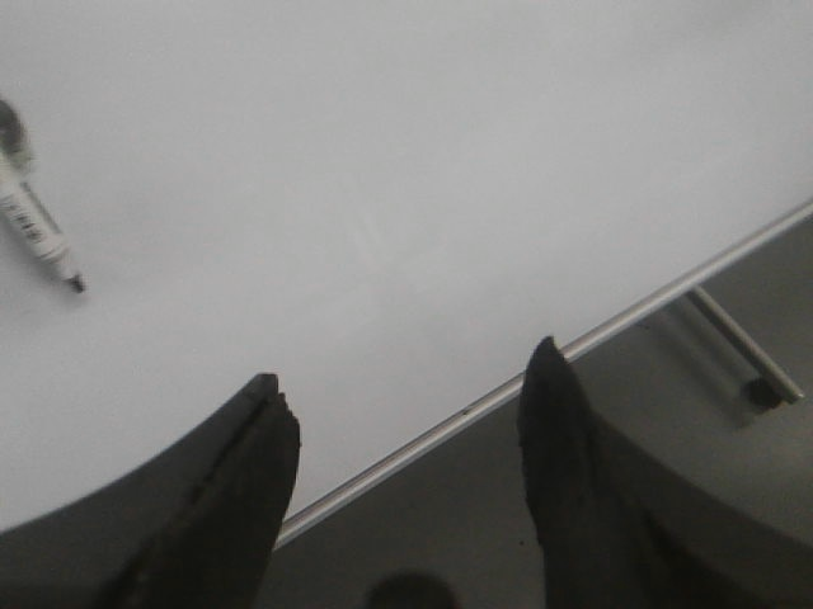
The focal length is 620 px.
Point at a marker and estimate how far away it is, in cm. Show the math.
Pixel: (32, 222)
Opposite edges: (19, 233), (48, 214)
Size in pixels = √((48 - 19)² + (233 - 214)²) = 35 px
Actual size ≈ 1.5 cm
Distance = focal length · actual size / size in pixels = 620 · 1.5 / 35 = 26.6 cm
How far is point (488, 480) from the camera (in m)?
1.130
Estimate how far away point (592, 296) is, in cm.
47.8
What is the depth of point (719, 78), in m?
0.445
